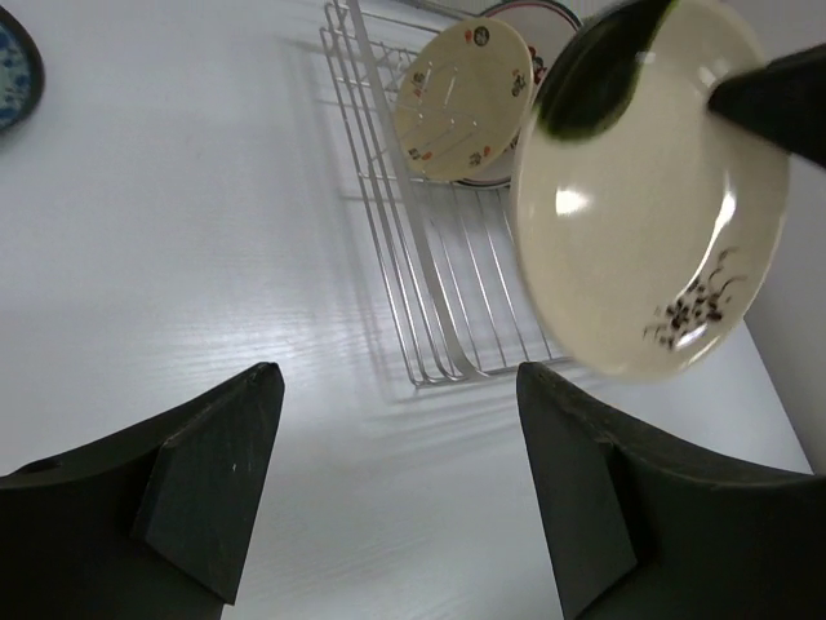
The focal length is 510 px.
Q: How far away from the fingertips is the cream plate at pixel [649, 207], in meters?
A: 0.135 meters in a straight line.
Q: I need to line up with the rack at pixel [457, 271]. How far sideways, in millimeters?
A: Best guess: 47 millimeters to the right.
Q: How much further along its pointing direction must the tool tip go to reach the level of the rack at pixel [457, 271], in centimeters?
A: Approximately 26.5 centimeters.
